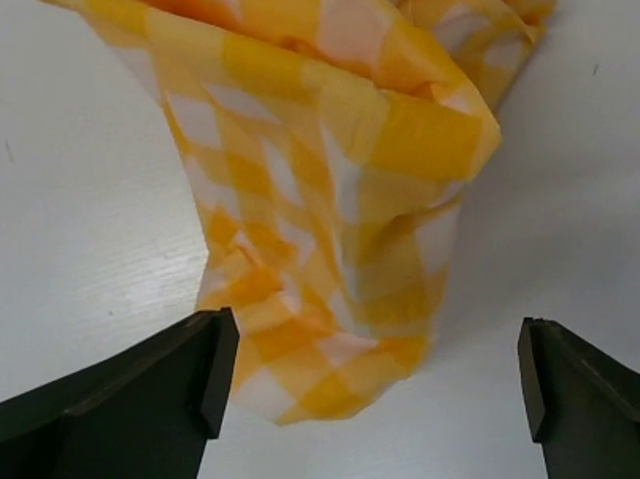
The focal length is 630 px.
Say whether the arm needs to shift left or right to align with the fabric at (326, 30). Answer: Left
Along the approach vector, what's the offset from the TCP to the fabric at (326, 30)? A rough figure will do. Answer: 8 cm
